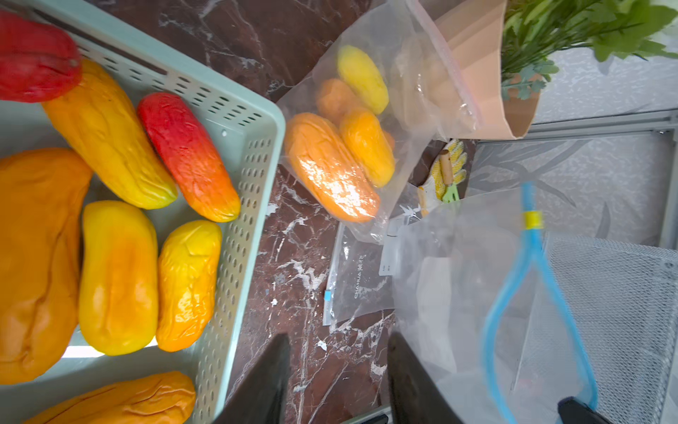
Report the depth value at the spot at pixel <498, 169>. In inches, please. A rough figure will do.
Maybe 28 inches.

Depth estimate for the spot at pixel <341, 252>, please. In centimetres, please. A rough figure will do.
40 centimetres or so.

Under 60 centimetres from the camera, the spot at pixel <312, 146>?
Yes

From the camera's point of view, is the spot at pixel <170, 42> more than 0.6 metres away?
No

